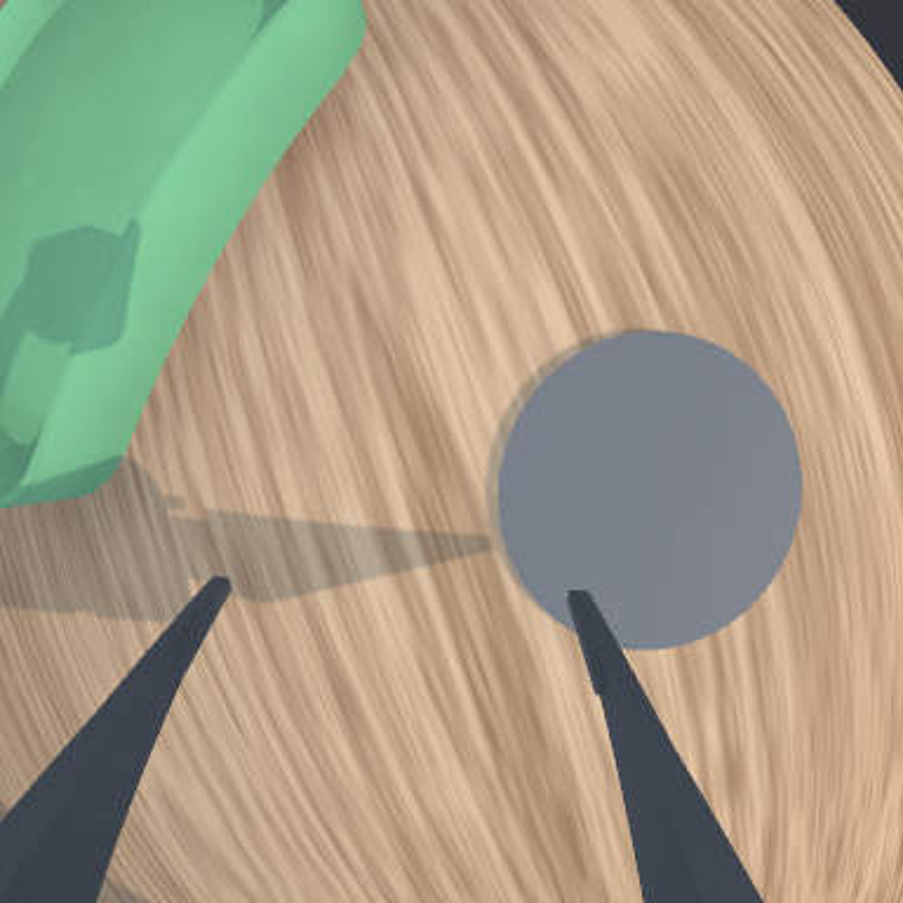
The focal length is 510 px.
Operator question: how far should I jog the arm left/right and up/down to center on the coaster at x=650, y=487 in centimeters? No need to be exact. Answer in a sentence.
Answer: 7 centimeters right and 2 centimeters up should do it.
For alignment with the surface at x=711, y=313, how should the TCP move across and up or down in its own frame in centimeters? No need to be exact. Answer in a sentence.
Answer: Correction is 9 centimeters right and 7 centimeters up.
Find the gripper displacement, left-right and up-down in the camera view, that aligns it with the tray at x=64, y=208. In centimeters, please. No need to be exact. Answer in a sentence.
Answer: Jog 17 centimeters left and 12 centimeters up.
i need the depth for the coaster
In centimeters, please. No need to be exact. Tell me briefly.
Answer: Around 13 centimeters.
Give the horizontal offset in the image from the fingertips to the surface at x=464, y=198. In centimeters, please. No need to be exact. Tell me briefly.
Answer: Around 2 centimeters right.
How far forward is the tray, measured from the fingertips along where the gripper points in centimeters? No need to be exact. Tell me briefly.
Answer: 11 centimeters more.
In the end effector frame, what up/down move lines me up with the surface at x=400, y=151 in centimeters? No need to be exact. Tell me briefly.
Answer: Estimate: 11 centimeters up.
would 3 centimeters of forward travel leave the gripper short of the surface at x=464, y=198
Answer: yes
